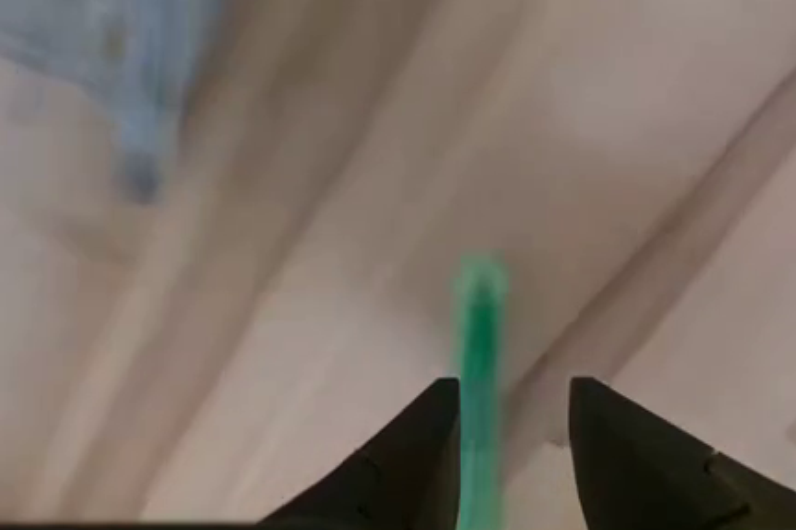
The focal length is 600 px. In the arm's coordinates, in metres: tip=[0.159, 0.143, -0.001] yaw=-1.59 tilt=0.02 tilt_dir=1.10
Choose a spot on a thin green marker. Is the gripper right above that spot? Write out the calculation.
Thin green marker: pixel (476, 367)
Spot straight below the gripper: (515, 363)
Gap right in the image ≈ -0.009 m
Gap up in the image ≈ -0.001 m
Image right, in the arm's axes = (cos(yaw), sin(yaw)) = (cos(-1.59), sin(-1.59)) = (-0.019, -1.000)
Image up, in the arm's axes = (-sin(yaw), cos(yaw)) = (1.000, -0.019)
Move = gap right × image right + gap up × image up = -0.009 × (-0.019, -1.000) + (-0.001) × (1.000, -0.019) = (-0.001, 0.009) m
New position = tip + move = (0.159, 0.143) + (-0.001, 0.009) = (0.158, 0.152) m
Distance to move = √((-0.001)² + 0.009²) = 0.009 m
Lined up (within 0.02 m)? 0.009 < 0.02, so yes
